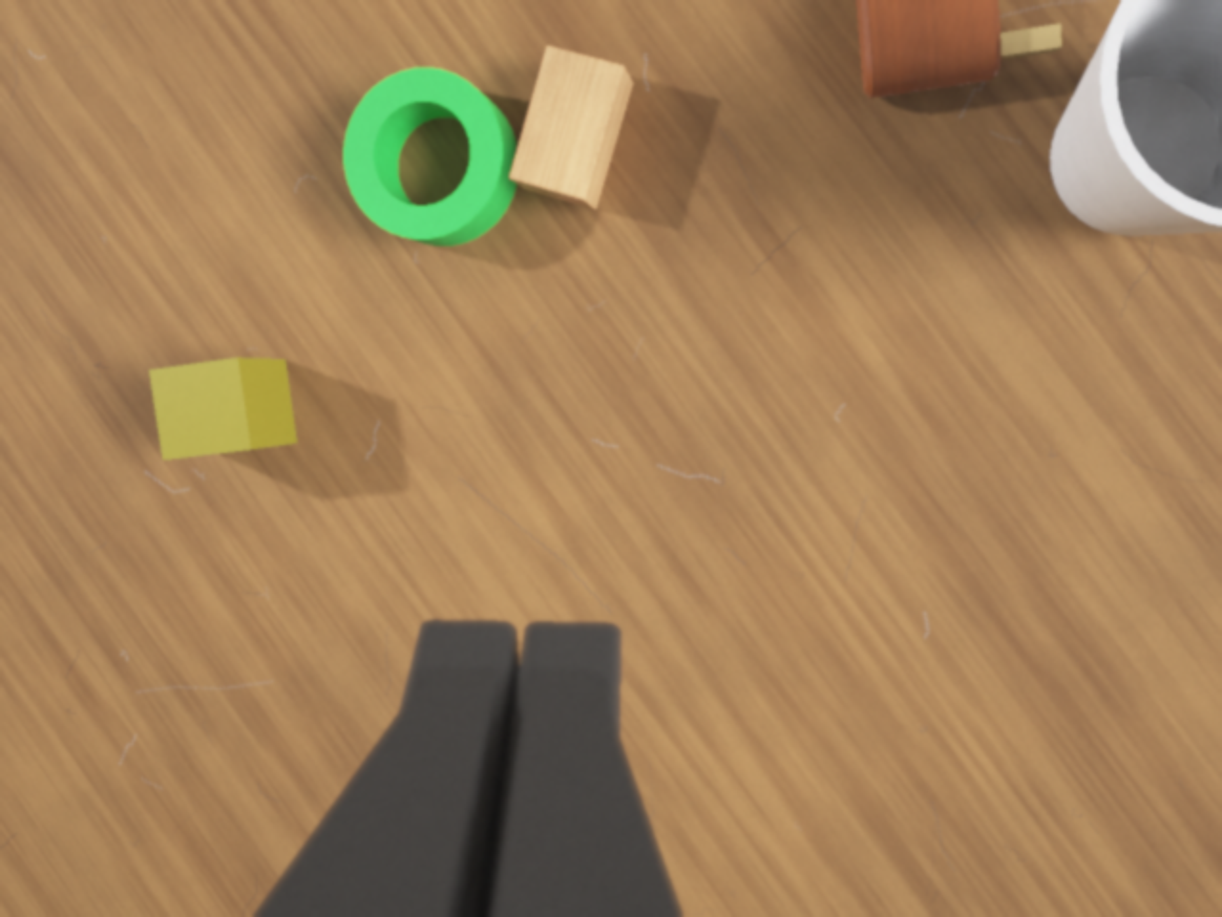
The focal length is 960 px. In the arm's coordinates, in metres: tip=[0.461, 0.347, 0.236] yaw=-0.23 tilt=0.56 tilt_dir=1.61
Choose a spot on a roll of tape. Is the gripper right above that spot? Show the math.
Roll of tape: pixel (388, 136)
Spot straight below the gripper: (706, 467)
Offset right in the picture ≈ -0.102 m
Offset up in the picture ≈ 0.104 m
Picture right, in the arm's axes = (cos(yaw), sin(yaw)) = (cos(-0.23), sin(-0.23)) = (0.974, -0.228)
Picture up, in the arm's axes = (-sin(yaw), cos(yaw)) = (0.228, 0.974)
Move = offset right × picture right + offset up × picture up = -0.102 × (0.974, -0.228) + 0.104 × (0.228, 0.974) = (-0.076, 0.125) m
Target = tip + move = (0.461, 0.347) + (-0.076, 0.125) = (0.385, 0.472) m
Distance to move = √((-0.076)² + 0.125²) = 0.146 m
Lined up (within 0.02 m)? 0.146 ≥ 0.02, so no
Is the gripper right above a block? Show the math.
Block: pixel (571, 127)
Spot straight below the gripper: (706, 467)
Offset right in the picture ≈ -0.042 m
Offset up in the picture ≈ 0.104 m
Picture right, in the arm's axes = (cos(yaw), sin(yaw)) = (cos(-0.23), sin(-0.23)) = (0.974, -0.228)
Picture up, in the arm's axes = (-sin(yaw), cos(yaw)) = (0.228, 0.974)
Move = offset right × picture right + offset up × picture up = -0.042 × (0.974, -0.228) + 0.104 × (0.228, 0.974) = (-0.017, 0.111) m
Target = tip + move = (0.461, 0.347) + (-0.017, 0.111) = (0.444, 0.458) m
Distance to move = √((-0.017)² + 0.111²) = 0.112 m
Lined up (within 0.02 m)? 0.112 ≥ 0.02, so no
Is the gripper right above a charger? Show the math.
Charger: pixel (940, 44)
Spot straight below the gripper: (706, 467)
Offset right in the picture ≈ 0.065 m
Offset up in the picture ≈ 0.123 m
Picture right, in the arm's axes = (cos(yaw), sin(yaw)) = (cos(-0.23), sin(-0.23)) = (0.974, -0.228)
Picture up, in the arm's axes = (-sin(yaw), cos(yaw)) = (0.228, 0.974)
Move = offset right × picture right + offset up × picture up = 0.065 × (0.974, -0.228) + 0.123 × (0.228, 0.974) = (0.091, 0.105) m
Target = tip + move = (0.461, 0.347) + (0.091, 0.105) = (0.552, 0.452) m
Distance to move = √(0.091² + 0.105²) = 0.139 m
Lined up (within 0.02 m)? 0.139 ≥ 0.02, so no
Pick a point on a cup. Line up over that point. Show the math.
Cup: pixel (1156, 119)
Spot straight below the gripper: (706, 467)
Offset right in the picture ≈ 0.126 m
Offset up in the picture ≈ 0.104 m
Picture right, in the arm's axes = (cos(yaw), sin(yaw)) = (cos(-0.23), sin(-0.23)) = (0.974, -0.228)
Picture up, in the arm's axes = (-sin(yaw), cos(yaw)) = (0.228, 0.974)
Move = offset right × picture right + offset up × picture up = 0.126 × (0.974, -0.228) + 0.104 × (0.228, 0.974) = (0.146, 0.073) m
Target = tip + move = (0.461, 0.347) + (0.146, 0.073) = (0.607, 0.420) m
Distance to move = √(0.146² + 0.073²) = 0.163 m
Already lined up (within 0.02 m)? 0.163 ≥ 0.02, so no
